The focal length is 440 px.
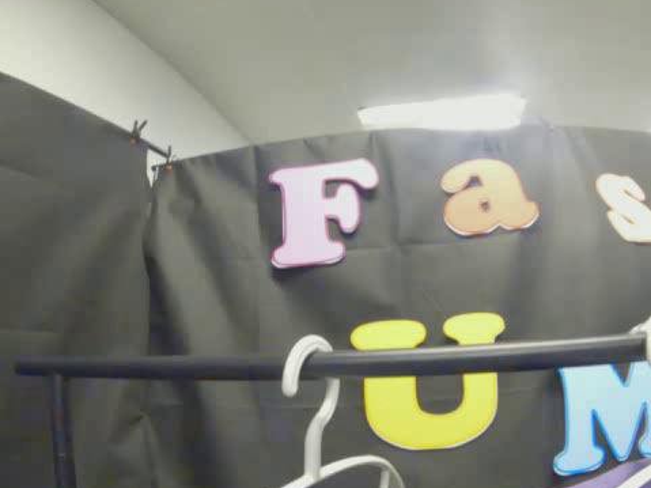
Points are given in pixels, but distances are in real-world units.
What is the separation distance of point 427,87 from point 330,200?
192.8 cm

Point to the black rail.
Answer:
(455, 354)

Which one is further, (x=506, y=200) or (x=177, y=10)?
(x=177, y=10)

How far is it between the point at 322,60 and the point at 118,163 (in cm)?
172.1

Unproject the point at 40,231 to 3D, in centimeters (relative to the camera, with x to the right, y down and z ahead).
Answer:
(-64.2, -6.1, 84.3)

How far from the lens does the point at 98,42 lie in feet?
5.438

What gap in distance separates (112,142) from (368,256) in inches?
33.33

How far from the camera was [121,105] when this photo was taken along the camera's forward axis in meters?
1.716

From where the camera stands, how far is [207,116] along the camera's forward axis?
254.8 centimetres

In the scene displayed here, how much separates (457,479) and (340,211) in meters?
0.755

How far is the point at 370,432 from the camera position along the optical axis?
792mm

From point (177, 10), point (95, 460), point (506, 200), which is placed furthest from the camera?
point (177, 10)

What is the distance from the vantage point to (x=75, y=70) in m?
1.465

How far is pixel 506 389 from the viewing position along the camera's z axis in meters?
0.771

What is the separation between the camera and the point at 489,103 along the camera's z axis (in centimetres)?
258.7

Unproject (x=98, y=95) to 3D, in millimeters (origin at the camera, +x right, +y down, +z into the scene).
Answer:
(-899, -766, 1572)

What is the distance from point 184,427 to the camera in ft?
2.921
